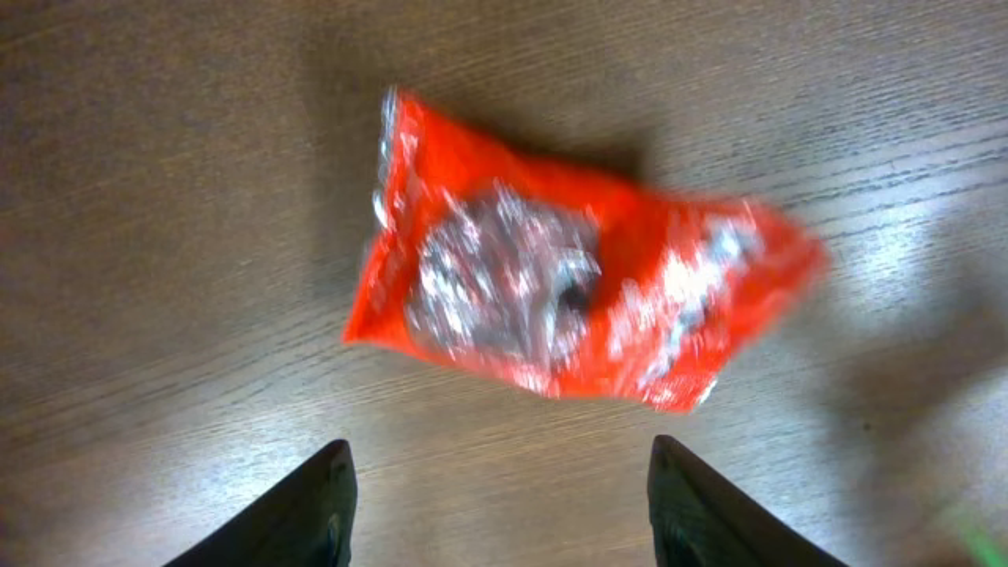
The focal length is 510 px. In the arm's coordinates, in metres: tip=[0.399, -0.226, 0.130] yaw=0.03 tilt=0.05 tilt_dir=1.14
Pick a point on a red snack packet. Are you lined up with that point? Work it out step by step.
Red snack packet: pixel (558, 281)
Spot straight below the gripper: (496, 260)
Gap right in the image ≈ 0.024 m
Gap up in the image ≈ -0.009 m
Image right, in the arm's axes = (cos(yaw), sin(yaw)) = (cos(0.03), sin(0.03)) = (1.000, 0.030)
Image up, in the arm's axes = (-sin(yaw), cos(yaw)) = (-0.030, 1.000)
Move = gap right × image right + gap up × image up = 0.024 × (1.000, 0.030) + (-0.009) × (-0.030, 1.000) = (0.024, -0.008) m
Goal = tip + move = (0.399, -0.226) + (0.024, -0.008) = (0.423, -0.234) m
Distance to move = √(0.024² + (-0.008)²) = 0.025 m
Lined up (within 0.02 m)? 0.025 ≥ 0.02, so no
